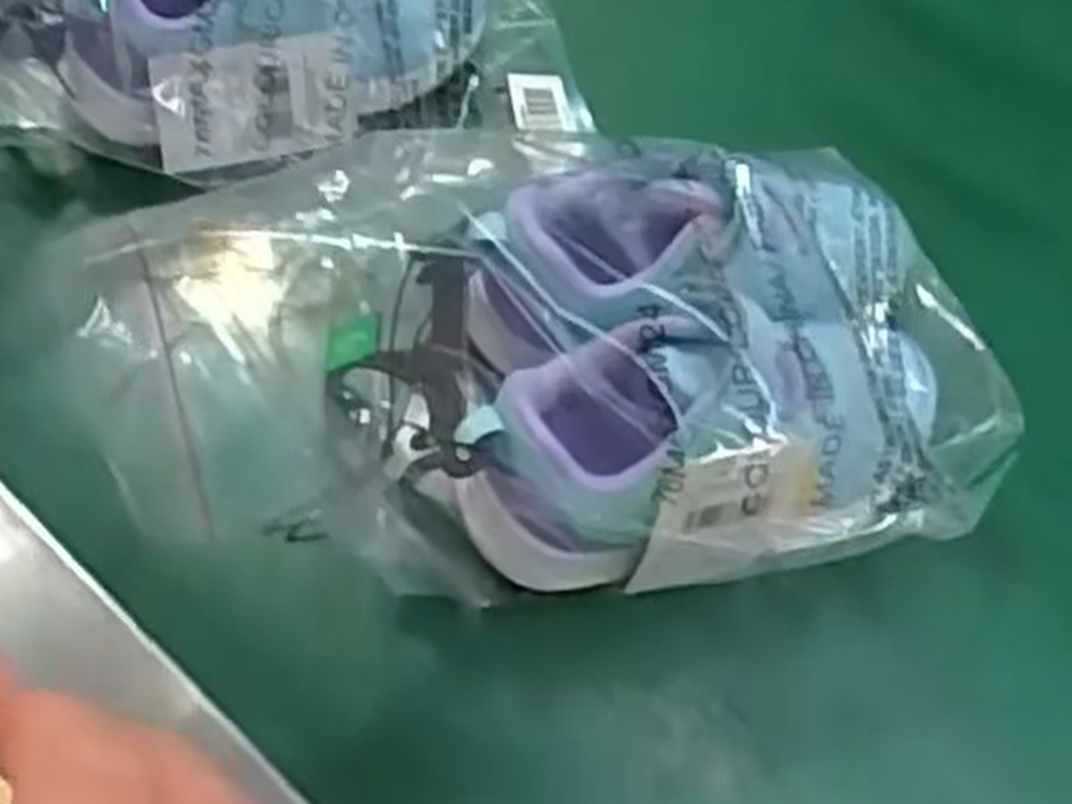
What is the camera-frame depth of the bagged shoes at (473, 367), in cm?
47.6
